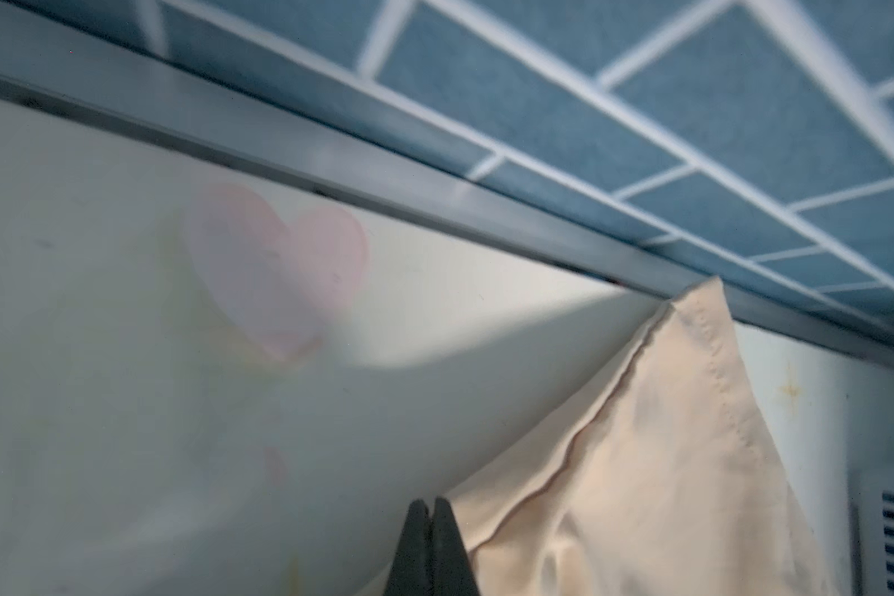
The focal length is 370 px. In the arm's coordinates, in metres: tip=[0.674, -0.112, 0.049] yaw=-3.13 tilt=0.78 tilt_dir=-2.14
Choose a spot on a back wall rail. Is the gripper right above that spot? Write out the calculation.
Back wall rail: at (428, 194)
Where the gripper would land: (381, 481)
Gap right in the image ≈ 0.021 m
Gap up in the image ≈ 0.096 m
Image right, in the arm's axes = (cos(yaw), sin(yaw)) = (cos(-3.13), sin(-3.13)) = (-1.000, -0.012)
Image up, in the arm's axes = (-sin(yaw), cos(yaw)) = (0.012, -1.000)
Move = gap right × image right + gap up × image up = 0.021 × (-1.000, -0.012) + 0.096 × (0.012, -1.000) = (-0.020, -0.096) m
New position = tip + move = (0.674, -0.112) + (-0.020, -0.096) = (0.654, -0.208) m
Length of the move = √((-0.020)² + (-0.096)²) = 0.098 m
Lined up (within 0.02 m)? 0.098 ≥ 0.02, so no
